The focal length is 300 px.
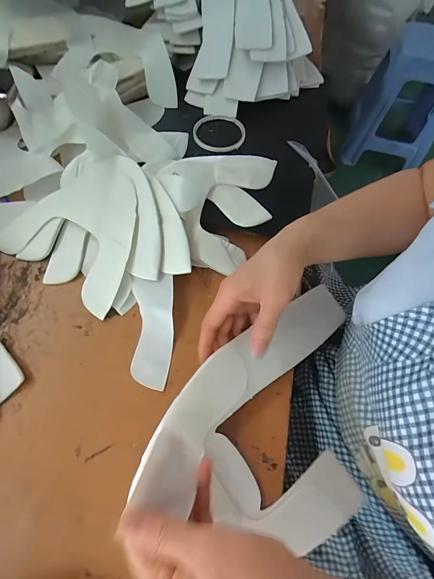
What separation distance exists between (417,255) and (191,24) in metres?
0.538

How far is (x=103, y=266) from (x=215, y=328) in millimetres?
167

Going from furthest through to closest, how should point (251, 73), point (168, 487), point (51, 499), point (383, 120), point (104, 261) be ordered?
point (383, 120), point (251, 73), point (104, 261), point (51, 499), point (168, 487)

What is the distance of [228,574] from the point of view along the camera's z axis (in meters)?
0.182

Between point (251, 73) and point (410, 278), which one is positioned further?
point (251, 73)

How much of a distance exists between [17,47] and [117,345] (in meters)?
0.529

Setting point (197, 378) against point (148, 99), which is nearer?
point (197, 378)

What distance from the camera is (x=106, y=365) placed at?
0.328 metres

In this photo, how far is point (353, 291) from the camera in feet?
1.542

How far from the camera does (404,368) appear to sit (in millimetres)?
218

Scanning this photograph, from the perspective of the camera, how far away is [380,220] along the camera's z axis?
0.335m

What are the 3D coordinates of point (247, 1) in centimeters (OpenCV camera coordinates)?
(5.2, -50.0, 51.4)

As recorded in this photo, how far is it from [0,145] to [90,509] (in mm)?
514

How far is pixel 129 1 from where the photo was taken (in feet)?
1.660

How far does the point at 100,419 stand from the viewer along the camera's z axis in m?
0.304

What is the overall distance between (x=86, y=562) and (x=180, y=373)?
0.574 ft

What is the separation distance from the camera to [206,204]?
41.1 centimetres

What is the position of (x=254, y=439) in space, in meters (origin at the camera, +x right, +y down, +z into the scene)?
(0.038, 0.153, 0.303)

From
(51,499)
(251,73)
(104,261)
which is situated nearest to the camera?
(51,499)

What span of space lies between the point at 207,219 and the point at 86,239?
160 mm

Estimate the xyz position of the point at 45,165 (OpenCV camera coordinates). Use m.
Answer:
(-0.250, -0.180, 0.433)

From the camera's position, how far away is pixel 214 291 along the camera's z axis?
377mm

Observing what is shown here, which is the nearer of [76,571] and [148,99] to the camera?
[76,571]
